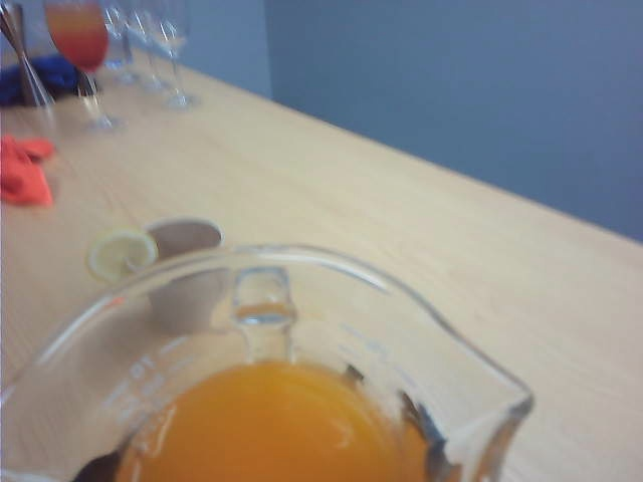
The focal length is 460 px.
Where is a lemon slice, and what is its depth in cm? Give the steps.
Pixel: (124, 250)
Edges: (109, 231), (130, 273)
Apparent span = √((130 − 109)² + (273 − 231)²) = 47 px
True span ≈ 3.7 cm
Distance from the camera = focal length × true span / apparent span = 460 × 3.7 / 47 = 36.2 cm
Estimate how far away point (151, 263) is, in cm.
35.9
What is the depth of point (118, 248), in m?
0.339
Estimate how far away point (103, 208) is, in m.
0.574
